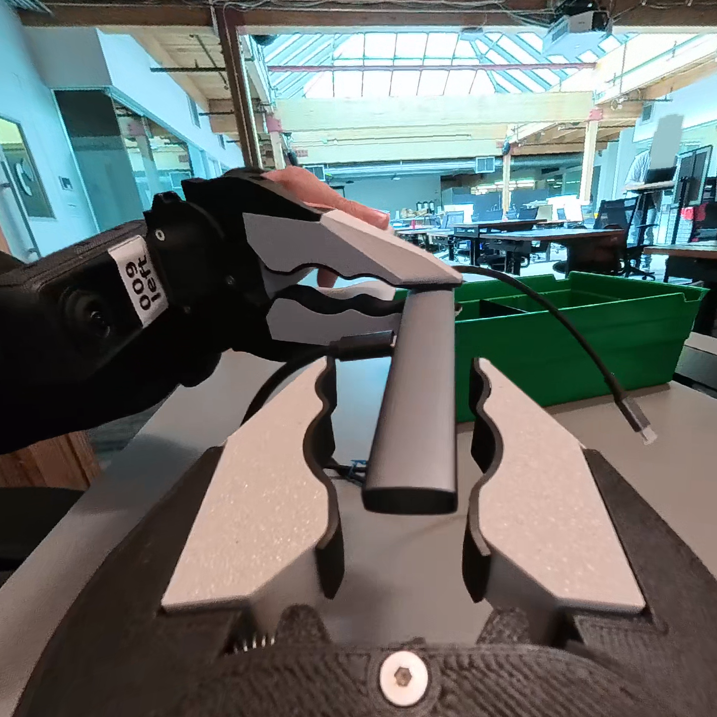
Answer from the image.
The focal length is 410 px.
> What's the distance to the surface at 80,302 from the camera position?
0.18 metres
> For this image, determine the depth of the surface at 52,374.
0.17 metres
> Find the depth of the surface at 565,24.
4.32 metres
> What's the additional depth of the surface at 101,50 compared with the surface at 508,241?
0.95 metres
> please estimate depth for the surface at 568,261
3.37 metres
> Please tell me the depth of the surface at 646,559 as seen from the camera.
0.06 metres
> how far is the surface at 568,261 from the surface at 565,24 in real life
2.80 metres
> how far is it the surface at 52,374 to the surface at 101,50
5.83 metres
